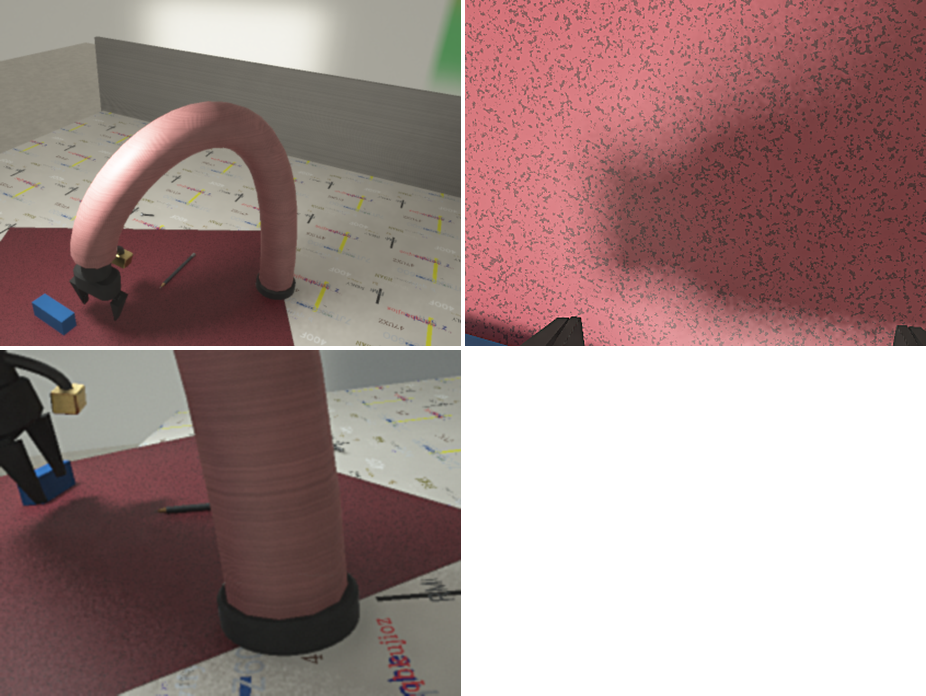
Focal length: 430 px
- Find the depth of the spot at (577,81).
- Around 13.0 cm
- Estimate the camera's range to the spot at (913,40).
- Around 10.4 cm
- How far is the spot at (897,63) away from the spot at (577,81)?
- Around 8.8 cm
- What's the depth to the spot at (917,188)?
- Around 10.7 cm
- Camera-to-spot at (737,200) range?
- Around 12.1 cm
- Is the spot at (760,337) less than 5 cm out from the lens? Return a boolean.
- False
- Give me the depth of the spot at (897,63).
- Around 10.6 cm
- Based on this photo, what's the distance between the spot at (760,337) and the spot at (917,188)?
- Around 6.2 cm
